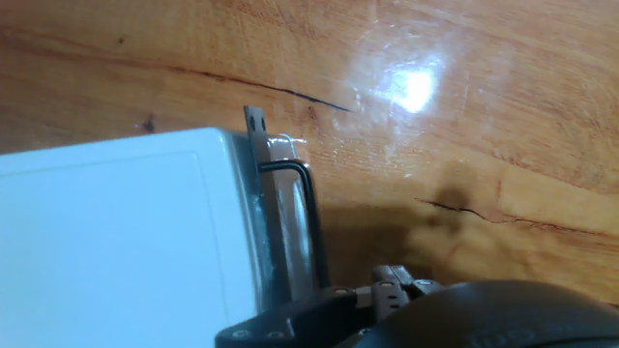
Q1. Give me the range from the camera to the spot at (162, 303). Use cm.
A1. Roughly 22.7 cm.

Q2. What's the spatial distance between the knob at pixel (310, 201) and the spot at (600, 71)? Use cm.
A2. 30.0 cm or so.

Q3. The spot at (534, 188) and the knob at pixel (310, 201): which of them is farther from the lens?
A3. The farther one is the spot at (534, 188).

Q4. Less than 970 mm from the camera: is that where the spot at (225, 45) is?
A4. Yes.

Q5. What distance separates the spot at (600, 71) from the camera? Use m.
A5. I'd say 0.380 m.

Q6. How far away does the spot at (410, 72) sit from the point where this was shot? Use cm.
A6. I'd estimate 39.9 cm.

